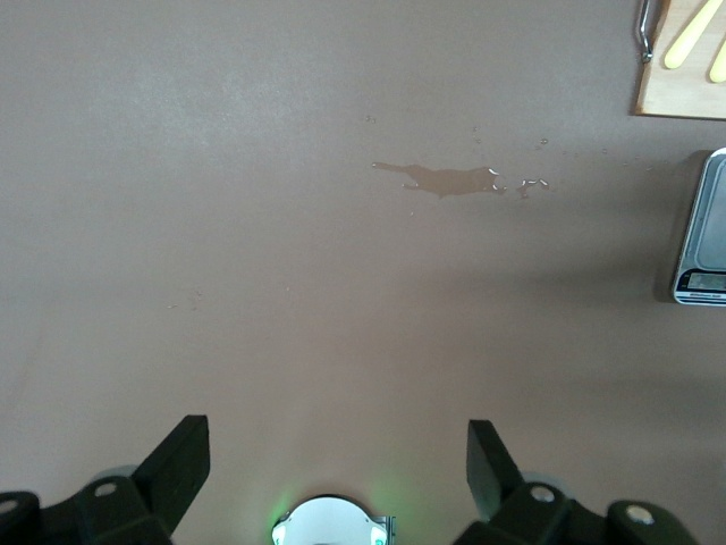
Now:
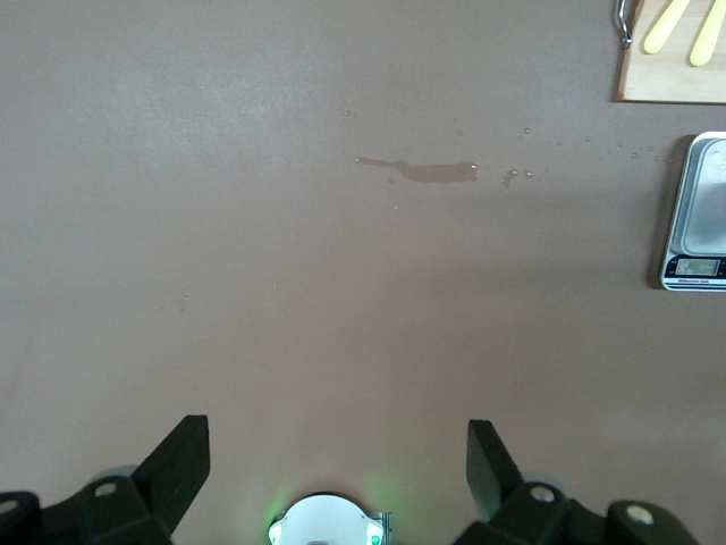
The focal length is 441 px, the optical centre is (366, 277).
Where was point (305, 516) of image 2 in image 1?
[310, 517]
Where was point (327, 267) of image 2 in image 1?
[341, 270]
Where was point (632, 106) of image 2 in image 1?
[650, 119]
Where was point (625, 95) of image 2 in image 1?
[644, 109]
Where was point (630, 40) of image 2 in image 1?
[650, 54]
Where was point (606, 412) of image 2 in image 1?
[613, 423]
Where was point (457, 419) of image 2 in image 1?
[465, 426]
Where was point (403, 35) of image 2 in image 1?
[425, 43]
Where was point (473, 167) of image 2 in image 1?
[491, 174]
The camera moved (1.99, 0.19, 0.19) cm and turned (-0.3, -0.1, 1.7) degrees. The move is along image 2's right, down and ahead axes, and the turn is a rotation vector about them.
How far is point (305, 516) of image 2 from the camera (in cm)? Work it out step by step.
In image 1: (310, 517)
Lens distortion: small
Without the rotation = (310, 517) rotated by (0.3, 0.1, -1.7) degrees = (318, 516)
Disparity in x = 318 - 305 = 13 px
Pixels from centre = 318 - 366 = -48 px
Depth = (focal length × move right - pixels from centre × move ahead) / disparity = (441 × 1.99 - (-48) × 0.19) / 13 = (877.59 - (-9.12)) / 13 = 886.71 / 13 = 68.2 cm
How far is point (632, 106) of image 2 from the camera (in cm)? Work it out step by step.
In image 1: (650, 119)
Lens distortion: small
Without the rotation = (650, 119) rotated by (0.3, 0.1, -1.7) degrees = (647, 108)
Disparity in x = 647 - 632 = 15 px
Pixels from centre = 647 - 366 = 281 px
Depth = (focal length × move right - pixels from centre × move ahead) / disparity = (441 × 1.99 - 281 × 0.19) / 15 = (877.59 - 53.39) / 15 = 824.2 / 15 = 54.9 cm
